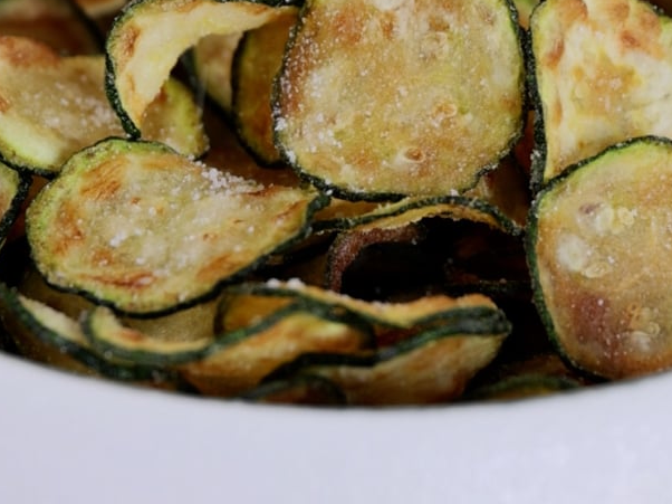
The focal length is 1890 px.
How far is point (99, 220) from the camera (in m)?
0.24
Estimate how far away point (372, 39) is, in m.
0.26
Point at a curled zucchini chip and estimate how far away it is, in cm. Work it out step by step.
Pixel: (155, 227)
Edge pixels: (28, 229), (307, 222)
Apparent size = sqrt((307 - 28)^2 + (229 - 222)^2) = 279 px
True size: about 3.6 cm
Distance = focal length * true size / apparent size = 1890 * 3.6 / 279 = 24.4 cm
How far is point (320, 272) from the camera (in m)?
0.25
